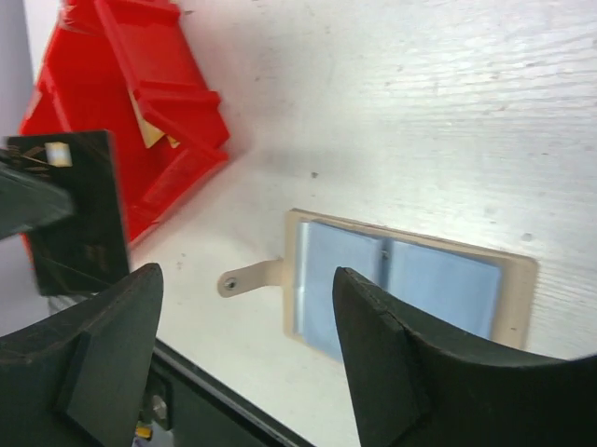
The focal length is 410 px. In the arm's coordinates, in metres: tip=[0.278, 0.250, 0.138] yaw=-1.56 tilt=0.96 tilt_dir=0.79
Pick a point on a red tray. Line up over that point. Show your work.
Red tray: at (134, 60)
Where the gripper would land: (405, 215)
Error right in the image: about -0.176 m
Error up in the image: about 0.096 m
Image right, in the arm's axes = (cos(yaw), sin(yaw)) = (cos(-1.56), sin(-1.56)) = (0.011, -1.000)
Image up, in the arm's axes = (-sin(yaw), cos(yaw)) = (1.000, 0.011)
Move = error right * image right + error up * image up = -0.176 * (0.011, -1.000) + 0.096 * (1.000, 0.011) = (0.094, 0.177) m
Goal = tip + move = (0.278, 0.250) + (0.094, 0.177) = (0.372, 0.427) m
Length of the move = sqrt(0.094^2 + 0.177^2) = 0.200 m
Lined up before moving (within 0.02 m)? 0.200 >= 0.02, so no
